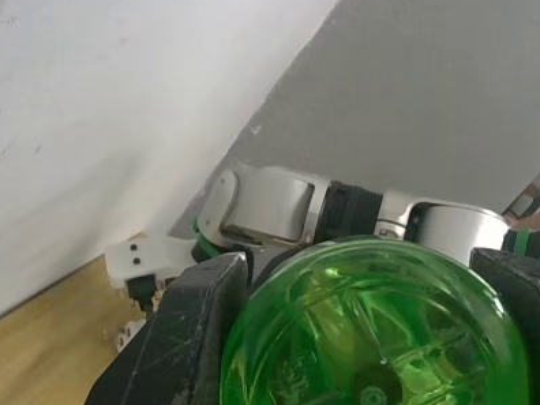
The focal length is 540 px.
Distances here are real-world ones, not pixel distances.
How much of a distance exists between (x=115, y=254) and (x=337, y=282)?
377 mm

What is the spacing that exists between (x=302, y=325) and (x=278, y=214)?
0.931ft

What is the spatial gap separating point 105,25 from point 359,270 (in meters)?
0.216

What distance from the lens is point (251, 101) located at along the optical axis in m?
0.669

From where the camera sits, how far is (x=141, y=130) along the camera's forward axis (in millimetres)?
401

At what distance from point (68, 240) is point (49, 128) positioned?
0.182 meters

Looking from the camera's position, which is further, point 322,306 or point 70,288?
point 70,288

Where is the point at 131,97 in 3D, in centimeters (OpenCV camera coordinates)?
(-8.4, -6.4, 34.1)

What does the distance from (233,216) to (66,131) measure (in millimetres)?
123

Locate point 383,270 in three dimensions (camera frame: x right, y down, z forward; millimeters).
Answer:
(17, 10, 77)

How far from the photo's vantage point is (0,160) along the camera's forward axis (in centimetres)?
25.7

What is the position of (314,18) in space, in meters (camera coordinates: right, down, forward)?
(0.054, -0.221, 0.655)

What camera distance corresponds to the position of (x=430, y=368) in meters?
0.073

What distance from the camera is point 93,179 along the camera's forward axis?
38.4 centimetres

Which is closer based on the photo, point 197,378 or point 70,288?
point 197,378

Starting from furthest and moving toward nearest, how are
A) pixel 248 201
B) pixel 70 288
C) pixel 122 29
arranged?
pixel 70 288 → pixel 248 201 → pixel 122 29

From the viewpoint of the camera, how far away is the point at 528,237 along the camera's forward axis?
0.347 metres

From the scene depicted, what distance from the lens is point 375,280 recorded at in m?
0.077

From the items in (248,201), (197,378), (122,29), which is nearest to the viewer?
(197,378)

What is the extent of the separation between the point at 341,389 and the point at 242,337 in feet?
0.053

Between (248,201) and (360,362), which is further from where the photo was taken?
(248,201)

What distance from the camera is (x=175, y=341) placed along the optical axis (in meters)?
0.069

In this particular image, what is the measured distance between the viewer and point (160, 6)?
288mm
